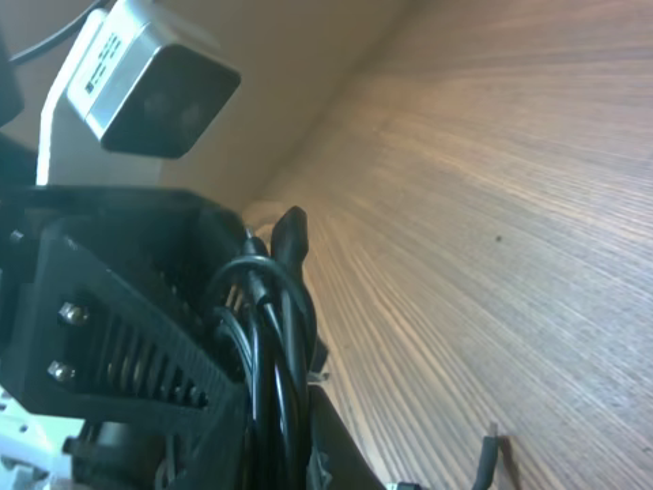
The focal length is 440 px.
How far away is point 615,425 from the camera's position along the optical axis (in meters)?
0.24

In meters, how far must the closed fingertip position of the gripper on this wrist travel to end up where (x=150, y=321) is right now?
0.05

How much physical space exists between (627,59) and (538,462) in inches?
12.59

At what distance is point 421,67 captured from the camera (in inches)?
25.44

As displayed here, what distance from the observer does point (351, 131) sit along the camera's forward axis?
70.6 cm

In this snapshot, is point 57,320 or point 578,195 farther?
point 578,195

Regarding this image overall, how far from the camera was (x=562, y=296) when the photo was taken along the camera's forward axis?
305 mm

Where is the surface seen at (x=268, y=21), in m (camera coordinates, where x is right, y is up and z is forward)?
(-0.103, 0.397, 0.771)

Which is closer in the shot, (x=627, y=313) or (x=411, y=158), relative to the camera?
(x=627, y=313)

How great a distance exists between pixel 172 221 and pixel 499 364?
0.24 meters

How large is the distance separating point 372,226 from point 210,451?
18.15 inches

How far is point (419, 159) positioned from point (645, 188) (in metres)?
0.24

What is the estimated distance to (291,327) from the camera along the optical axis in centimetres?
9.3

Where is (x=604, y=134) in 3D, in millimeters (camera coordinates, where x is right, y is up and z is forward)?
(208, 84, 353)

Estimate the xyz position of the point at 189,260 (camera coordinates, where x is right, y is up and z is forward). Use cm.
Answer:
(-5.7, -0.6, 17.8)

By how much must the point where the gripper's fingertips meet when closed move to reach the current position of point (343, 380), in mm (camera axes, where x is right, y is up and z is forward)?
(25, -90, 316)

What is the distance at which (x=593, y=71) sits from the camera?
1.302ft

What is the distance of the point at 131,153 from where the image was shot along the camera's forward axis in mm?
150

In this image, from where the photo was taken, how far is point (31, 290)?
12.3cm

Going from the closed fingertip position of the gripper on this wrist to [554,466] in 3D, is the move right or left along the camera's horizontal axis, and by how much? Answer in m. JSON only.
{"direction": "right", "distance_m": 0.134}

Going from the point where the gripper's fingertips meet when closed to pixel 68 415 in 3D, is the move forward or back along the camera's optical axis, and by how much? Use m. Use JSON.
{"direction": "forward", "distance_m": 0.032}

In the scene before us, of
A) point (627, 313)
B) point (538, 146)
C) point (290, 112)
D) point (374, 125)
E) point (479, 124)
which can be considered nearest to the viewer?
point (627, 313)

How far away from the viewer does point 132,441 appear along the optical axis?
0.34 metres

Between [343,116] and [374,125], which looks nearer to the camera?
[374,125]

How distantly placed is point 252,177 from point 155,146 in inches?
28.32

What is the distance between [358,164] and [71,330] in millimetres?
536

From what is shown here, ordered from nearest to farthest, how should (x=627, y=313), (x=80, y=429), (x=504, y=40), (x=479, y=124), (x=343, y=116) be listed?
(x=627, y=313)
(x=80, y=429)
(x=479, y=124)
(x=504, y=40)
(x=343, y=116)
